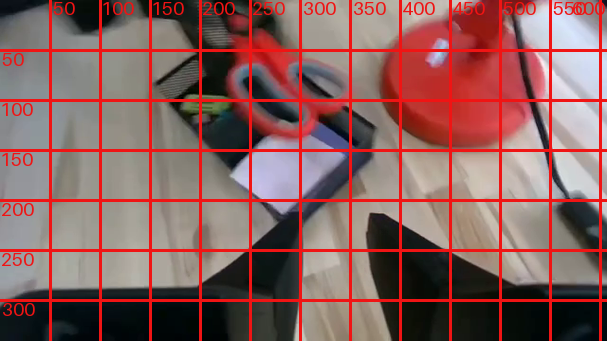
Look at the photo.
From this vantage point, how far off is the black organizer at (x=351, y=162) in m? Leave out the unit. 0.258
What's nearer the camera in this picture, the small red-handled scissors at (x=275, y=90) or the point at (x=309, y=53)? small red-handled scissors at (x=275, y=90)
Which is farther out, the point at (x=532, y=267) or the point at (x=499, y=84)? point at (x=499, y=84)
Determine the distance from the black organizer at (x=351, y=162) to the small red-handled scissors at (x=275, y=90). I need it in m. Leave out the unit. 0.085
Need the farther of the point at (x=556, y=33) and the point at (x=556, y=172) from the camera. point at (x=556, y=33)
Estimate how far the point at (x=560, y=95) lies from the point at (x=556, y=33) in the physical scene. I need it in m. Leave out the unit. 0.084
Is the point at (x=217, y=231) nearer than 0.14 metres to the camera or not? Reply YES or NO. NO
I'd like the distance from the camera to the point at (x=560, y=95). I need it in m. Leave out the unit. 0.293
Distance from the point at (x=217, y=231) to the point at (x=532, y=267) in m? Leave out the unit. 0.257
